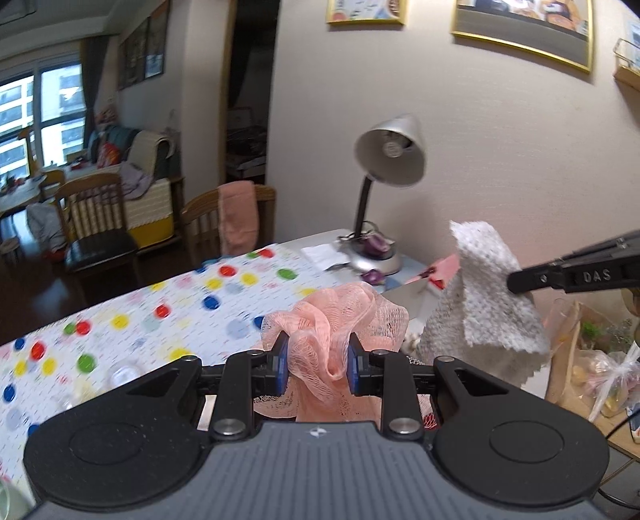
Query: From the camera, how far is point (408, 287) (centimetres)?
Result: 54.4 centimetres, roughly.
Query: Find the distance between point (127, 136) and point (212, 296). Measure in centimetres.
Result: Around 266.4 centimetres, point to point.
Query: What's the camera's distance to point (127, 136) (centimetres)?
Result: It's 227.7 centimetres away.
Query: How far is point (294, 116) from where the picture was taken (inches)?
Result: Roughly 41.3 inches.
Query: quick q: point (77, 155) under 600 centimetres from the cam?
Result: Yes
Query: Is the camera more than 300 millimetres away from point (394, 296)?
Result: Yes
